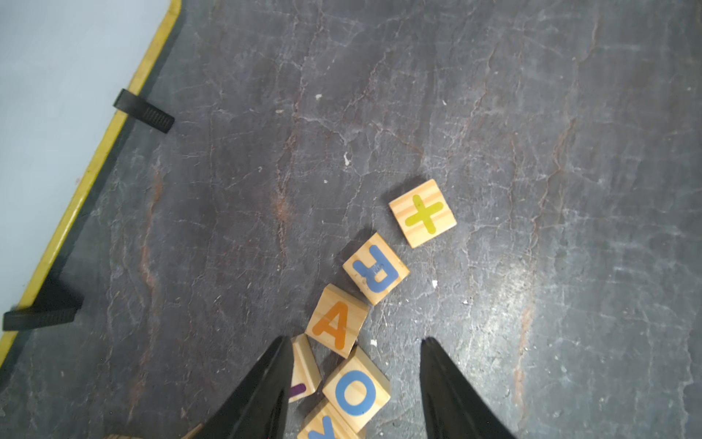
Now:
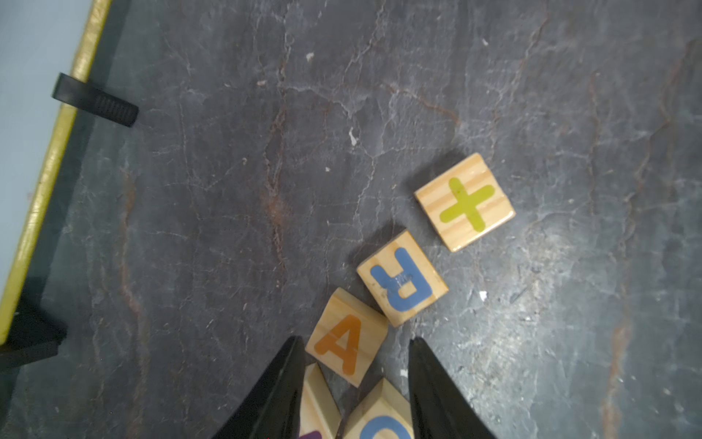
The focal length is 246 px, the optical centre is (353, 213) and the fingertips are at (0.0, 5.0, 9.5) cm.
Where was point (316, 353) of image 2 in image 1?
[313, 335]
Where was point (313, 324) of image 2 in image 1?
[306, 304]
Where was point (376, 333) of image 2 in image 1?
[359, 314]
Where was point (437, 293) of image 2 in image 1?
[402, 276]
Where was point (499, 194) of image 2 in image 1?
[446, 209]
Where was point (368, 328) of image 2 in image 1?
[353, 310]
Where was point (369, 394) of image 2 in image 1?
[346, 358]
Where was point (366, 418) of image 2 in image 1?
[342, 372]
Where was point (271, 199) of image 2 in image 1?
[279, 201]
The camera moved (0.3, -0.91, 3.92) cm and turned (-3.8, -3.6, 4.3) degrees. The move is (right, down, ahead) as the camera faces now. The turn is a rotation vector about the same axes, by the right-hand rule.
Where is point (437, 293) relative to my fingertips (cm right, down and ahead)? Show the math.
Match in image 1: (402, 276)
Lens distortion: small
Corrected for the turn = (402, 276) rotated by (3.8, 3.6, -4.3) degrees = (421, 255)
Shift in y = 255 - 293 = -38 px
Pixels from centre = 255 - 213 = 42 px
Depth = (focal length * move down - pixels from centre * move ahead) / shift = (246 * (-0.91) - 42 * 3.92) / (-38) = (-223.86 - 164.64) / (-38) = -388.5 / (-38) = 10.2 cm
Right of the camera ≈ 3.5 cm
Down from the camera ≈ 3.1 cm
From the fingertips = (right, down, depth) - fingertips = (3.5, 3.1, 10.2) - (0.0, 5.0, 9.5) = (3.5, -1.9, 0.7) cm
Between the fingers? maybe
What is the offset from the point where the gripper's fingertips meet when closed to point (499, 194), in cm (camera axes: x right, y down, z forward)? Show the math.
Match in image 1: (446, 209)
Lens distortion: small
Corrected for the turn = (446, 209) rotated by (3.8, 3.6, -4.3) degrees = (463, 185)
Shift in x = 463 - 499 = -36 px
Pixels from centre = 463 - 353 = 110 px
Depth = (focal length * move right - pixels from centre * move ahead) / shift = (246 * 0.3 - 110 * 3.92) / (-36) = (73.8 - 431.2) / (-36) = -357.4 / (-36) = 9.9 cm
Right of the camera = (x - centre x) * depth / focal length = (499 - 353) * 9.9 / 246 = 5.9 cm
Down from the camera = (y - centre y) * depth / focal length = (194 - 213) * 9.9 / 246 = -0.8 cm
From the fingertips = (right, down, depth) - fingertips = (5.9, -0.8, 9.9) - (0.0, 5.0, 9.5) = (5.9, -5.8, 0.4) cm
Between the fingers? no
